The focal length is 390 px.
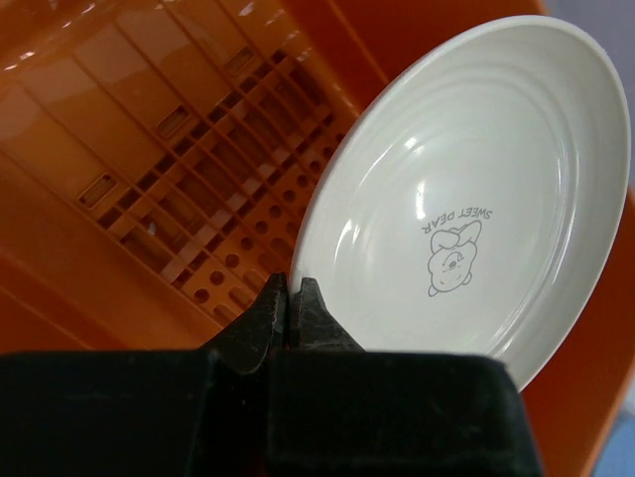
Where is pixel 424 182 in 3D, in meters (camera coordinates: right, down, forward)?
(0.048, -0.025, 0.163)

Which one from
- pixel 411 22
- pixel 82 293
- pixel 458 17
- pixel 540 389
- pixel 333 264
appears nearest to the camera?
pixel 333 264

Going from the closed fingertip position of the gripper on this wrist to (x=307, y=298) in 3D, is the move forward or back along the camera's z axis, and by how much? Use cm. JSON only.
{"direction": "back", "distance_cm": 3.4}

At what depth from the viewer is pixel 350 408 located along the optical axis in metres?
0.03

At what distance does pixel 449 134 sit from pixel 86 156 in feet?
0.66

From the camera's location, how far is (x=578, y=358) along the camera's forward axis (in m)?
0.25

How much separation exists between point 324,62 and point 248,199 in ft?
0.37

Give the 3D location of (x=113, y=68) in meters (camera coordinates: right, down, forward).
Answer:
(-0.117, -0.103, 0.229)

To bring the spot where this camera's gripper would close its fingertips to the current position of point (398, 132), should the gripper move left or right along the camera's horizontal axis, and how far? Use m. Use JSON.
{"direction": "right", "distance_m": 0.038}

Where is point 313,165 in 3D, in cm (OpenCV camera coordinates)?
(0.2, -5.7, 28.8)

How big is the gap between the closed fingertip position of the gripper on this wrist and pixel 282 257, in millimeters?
134

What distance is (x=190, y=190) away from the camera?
253 mm

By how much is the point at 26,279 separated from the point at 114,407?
0.24 metres

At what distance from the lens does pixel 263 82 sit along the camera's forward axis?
0.27 metres

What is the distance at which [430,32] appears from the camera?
0.20m

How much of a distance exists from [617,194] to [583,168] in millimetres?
24

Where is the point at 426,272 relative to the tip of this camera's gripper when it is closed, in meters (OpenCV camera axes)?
(0.061, -0.002, 0.036)

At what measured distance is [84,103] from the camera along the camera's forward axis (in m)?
0.22

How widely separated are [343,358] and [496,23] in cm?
13.2

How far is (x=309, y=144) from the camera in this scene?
0.933 ft

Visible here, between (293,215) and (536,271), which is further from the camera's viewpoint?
(293,215)

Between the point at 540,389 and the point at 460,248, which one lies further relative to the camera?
the point at 540,389

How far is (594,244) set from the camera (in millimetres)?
210

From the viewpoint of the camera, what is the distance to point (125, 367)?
3.4 cm

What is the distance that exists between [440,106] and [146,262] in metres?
0.19

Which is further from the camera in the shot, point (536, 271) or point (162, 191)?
point (162, 191)

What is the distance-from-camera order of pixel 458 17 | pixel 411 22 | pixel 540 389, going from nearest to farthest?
1. pixel 458 17
2. pixel 411 22
3. pixel 540 389
